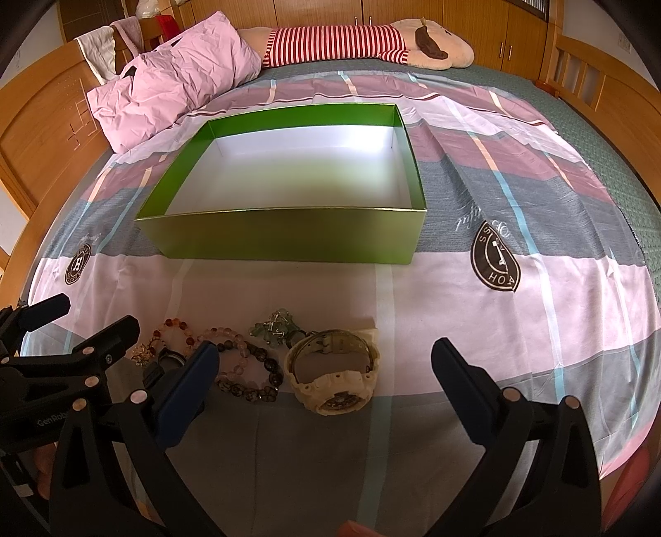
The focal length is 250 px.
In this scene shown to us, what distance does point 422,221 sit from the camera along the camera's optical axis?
0.18 meters

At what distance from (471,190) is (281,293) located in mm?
235

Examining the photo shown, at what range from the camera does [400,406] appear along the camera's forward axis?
0.540ft

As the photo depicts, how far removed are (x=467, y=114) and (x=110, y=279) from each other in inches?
26.44

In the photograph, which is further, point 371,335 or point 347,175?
point 347,175

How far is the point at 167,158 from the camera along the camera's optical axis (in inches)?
15.27

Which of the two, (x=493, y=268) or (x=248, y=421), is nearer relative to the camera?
(x=248, y=421)

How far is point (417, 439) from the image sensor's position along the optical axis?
149 mm

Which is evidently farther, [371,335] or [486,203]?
[486,203]

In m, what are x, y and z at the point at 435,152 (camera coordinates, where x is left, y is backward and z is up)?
(-0.157, -0.315, 0.169)

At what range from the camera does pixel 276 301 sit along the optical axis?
22.0 centimetres

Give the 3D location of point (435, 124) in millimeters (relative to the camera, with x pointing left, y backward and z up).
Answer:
(-194, -370, 258)

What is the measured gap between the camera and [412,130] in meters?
0.35

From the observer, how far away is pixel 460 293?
206 mm

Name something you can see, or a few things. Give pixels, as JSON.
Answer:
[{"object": "pink bracelet", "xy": [231, 351]}, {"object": "striped plush", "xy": [355, 39]}, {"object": "dark bracelet", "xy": [258, 384]}, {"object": "cream watch", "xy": [332, 374]}]

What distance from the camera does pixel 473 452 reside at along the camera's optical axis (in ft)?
0.44

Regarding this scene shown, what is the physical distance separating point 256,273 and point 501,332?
23.0 centimetres

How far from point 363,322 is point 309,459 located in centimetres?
11.9
